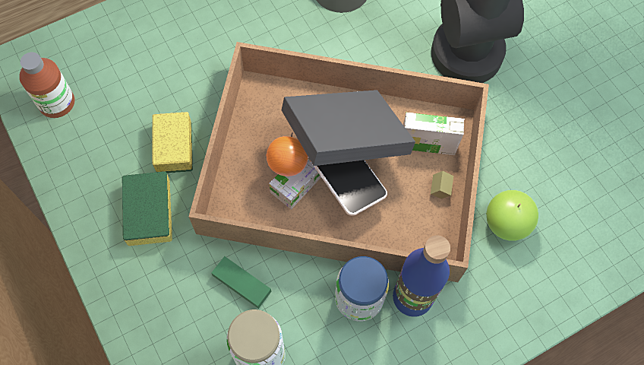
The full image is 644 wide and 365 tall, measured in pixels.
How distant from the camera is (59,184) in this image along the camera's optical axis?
3.817 feet

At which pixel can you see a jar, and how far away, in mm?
(361, 288), 1003 mm

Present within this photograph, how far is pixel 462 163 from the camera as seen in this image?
1185mm

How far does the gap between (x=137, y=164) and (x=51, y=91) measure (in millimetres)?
170

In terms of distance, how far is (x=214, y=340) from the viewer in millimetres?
1072

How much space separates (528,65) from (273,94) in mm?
432

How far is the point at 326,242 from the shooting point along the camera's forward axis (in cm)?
105.4

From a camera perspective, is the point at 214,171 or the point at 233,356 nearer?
the point at 233,356

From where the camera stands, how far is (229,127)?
1.204 meters

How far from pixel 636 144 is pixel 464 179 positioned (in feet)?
0.953

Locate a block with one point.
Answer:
(241, 282)

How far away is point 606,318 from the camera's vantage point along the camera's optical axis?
2027 mm

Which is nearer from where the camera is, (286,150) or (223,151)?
(286,150)

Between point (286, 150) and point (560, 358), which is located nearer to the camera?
point (286, 150)

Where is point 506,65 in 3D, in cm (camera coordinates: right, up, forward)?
(31.0, 19.6, 126.1)

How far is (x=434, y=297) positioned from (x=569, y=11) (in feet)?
2.003

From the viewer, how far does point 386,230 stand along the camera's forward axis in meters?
1.139

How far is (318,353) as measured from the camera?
1.067m

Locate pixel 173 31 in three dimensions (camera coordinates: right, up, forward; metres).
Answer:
(-0.253, 0.257, 1.277)
